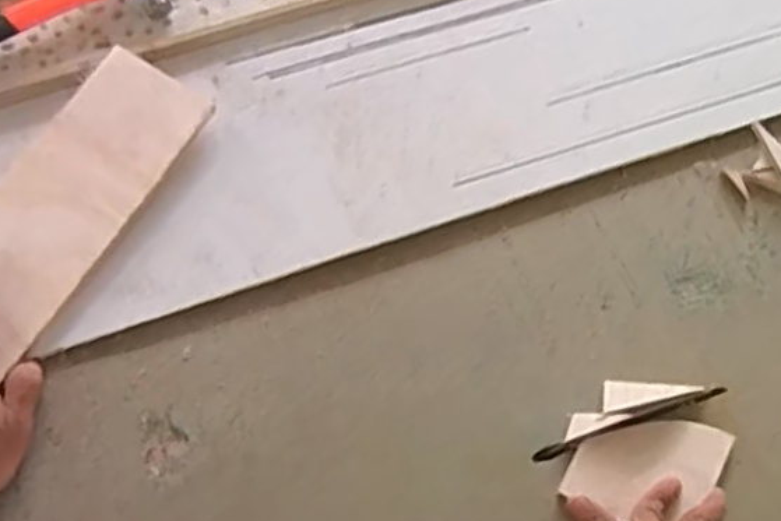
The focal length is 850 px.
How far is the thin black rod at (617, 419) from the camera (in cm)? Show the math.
Edge pixels: (531, 460), (724, 387)
Physical size ≈ 15.6 cm
Size in pixels = √((724 - 531)² + (460 - 387)²) = 206 px
Distance from the camera = focal length · physical size / size in pixels = 850 · 15.6 / 206 = 64.4 cm
